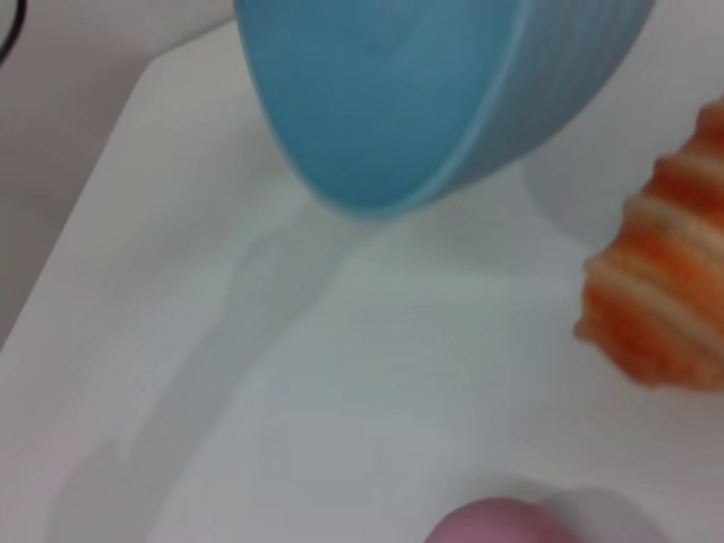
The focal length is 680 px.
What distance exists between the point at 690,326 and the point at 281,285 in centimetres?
25.0

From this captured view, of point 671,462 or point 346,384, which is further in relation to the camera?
point 346,384

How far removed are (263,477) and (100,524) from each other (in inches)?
5.40

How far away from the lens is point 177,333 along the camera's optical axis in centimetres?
44.6

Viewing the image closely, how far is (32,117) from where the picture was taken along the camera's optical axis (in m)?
0.803

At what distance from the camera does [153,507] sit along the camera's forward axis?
0.376 meters

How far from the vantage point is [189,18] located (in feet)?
2.050

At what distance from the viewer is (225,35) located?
0.621m

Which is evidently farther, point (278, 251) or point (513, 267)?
point (278, 251)

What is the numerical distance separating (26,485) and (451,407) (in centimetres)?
35.6

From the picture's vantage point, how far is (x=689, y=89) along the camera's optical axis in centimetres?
27.7

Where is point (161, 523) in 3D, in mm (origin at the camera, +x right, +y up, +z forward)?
(-110, -132, 364)

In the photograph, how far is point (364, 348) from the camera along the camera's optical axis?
1.066 ft

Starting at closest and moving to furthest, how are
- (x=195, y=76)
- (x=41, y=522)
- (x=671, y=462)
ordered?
(x=671, y=462) → (x=41, y=522) → (x=195, y=76)

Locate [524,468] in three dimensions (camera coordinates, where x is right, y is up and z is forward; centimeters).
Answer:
(5.7, -7.2, 25.3)

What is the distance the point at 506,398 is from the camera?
0.877 feet

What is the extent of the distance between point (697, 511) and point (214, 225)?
1.161 feet

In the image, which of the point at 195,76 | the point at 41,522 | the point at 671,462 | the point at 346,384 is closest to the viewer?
the point at 671,462

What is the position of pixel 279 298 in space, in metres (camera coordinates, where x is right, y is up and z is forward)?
(-0.051, -0.014, 0.388)

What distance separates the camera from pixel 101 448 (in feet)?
1.449

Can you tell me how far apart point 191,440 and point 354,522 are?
13.1cm

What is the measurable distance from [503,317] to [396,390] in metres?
0.057
